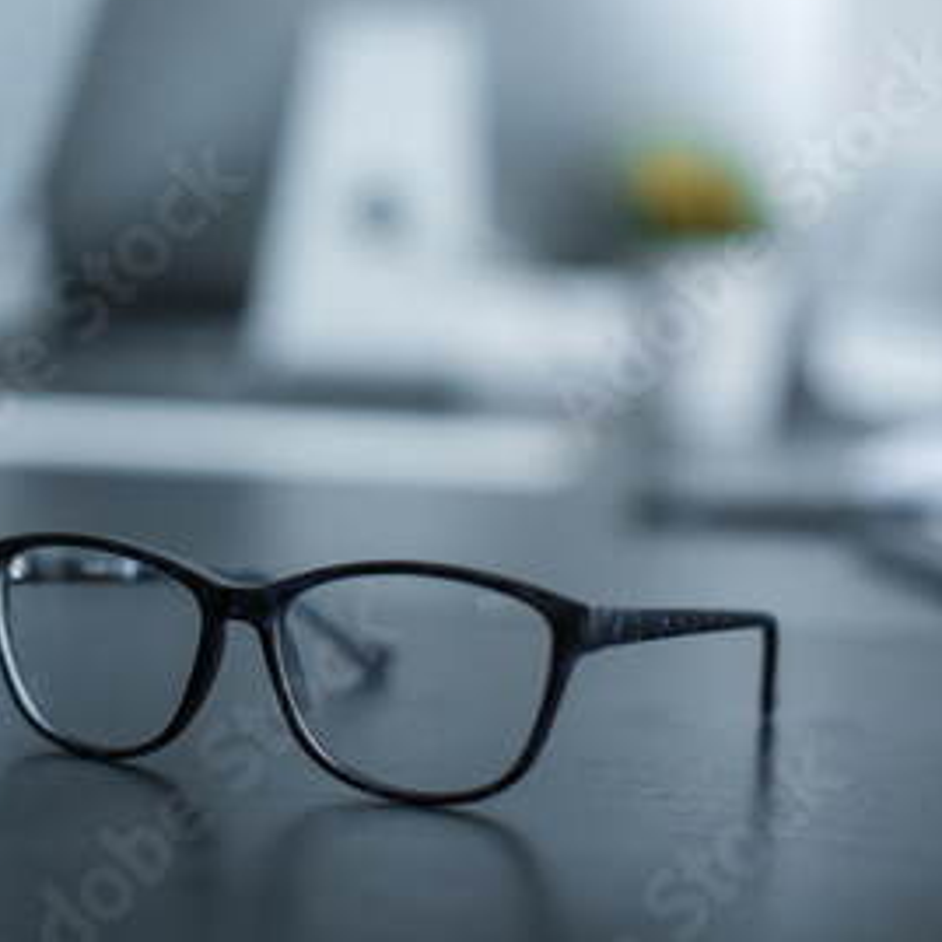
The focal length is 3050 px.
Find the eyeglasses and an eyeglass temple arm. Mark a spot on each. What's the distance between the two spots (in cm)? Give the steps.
Eyeglasses: pixel (327, 660), depth: about 78.1 cm
Eyeglass temple arm: pixel (688, 625), depth: about 67.1 cm
Gap in the image plane: about 7.3 cm
Depth gap = 78.1 - 67.1 = 11.0 cm
Straight-line distance = sqrt(gap in the image plane^2 + depth gap^2) = sqrt(7.3^2 + 11.0^2) = 13.2 cm
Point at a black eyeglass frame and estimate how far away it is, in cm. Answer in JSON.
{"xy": [285, 590], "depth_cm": 66.8}
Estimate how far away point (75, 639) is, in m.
0.76
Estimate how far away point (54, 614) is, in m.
0.74
